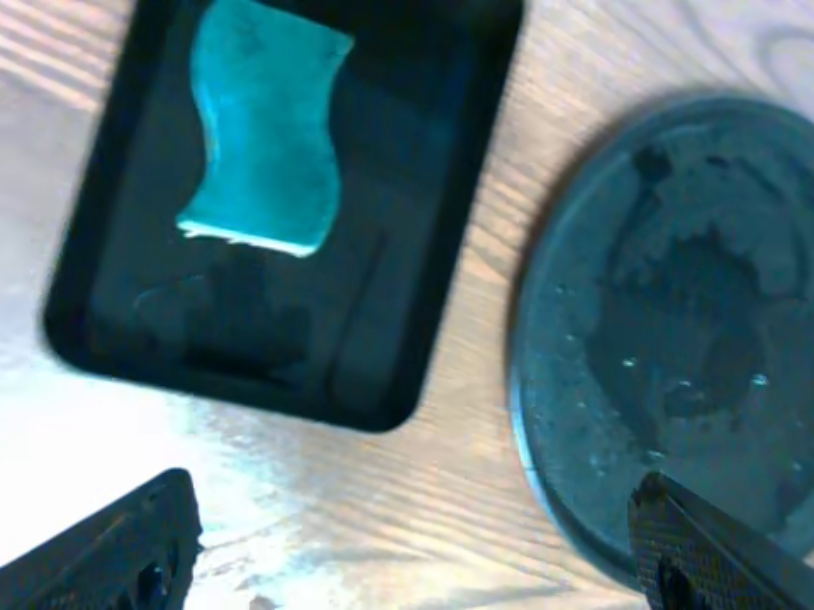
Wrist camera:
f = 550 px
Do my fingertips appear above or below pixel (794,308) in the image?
below

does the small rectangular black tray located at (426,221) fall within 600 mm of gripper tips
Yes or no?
yes

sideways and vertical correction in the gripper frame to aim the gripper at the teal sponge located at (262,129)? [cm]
left 7.7 cm, up 3.1 cm

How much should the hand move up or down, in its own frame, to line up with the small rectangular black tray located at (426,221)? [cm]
down 2.8 cm

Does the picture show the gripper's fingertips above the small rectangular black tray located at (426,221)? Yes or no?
no

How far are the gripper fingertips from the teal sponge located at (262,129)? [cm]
about 23.1 cm

